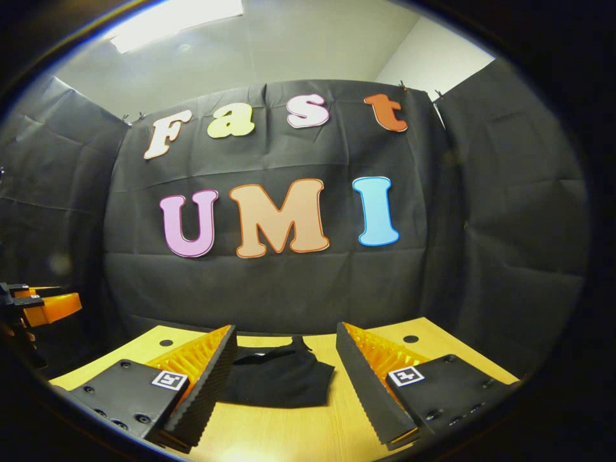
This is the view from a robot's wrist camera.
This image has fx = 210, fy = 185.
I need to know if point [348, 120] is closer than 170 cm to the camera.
Yes.
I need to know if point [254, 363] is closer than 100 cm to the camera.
Yes.
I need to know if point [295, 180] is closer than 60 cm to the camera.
No.
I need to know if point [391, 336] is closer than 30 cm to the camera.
No.
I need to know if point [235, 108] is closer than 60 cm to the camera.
No.
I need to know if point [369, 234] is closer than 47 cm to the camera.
No.
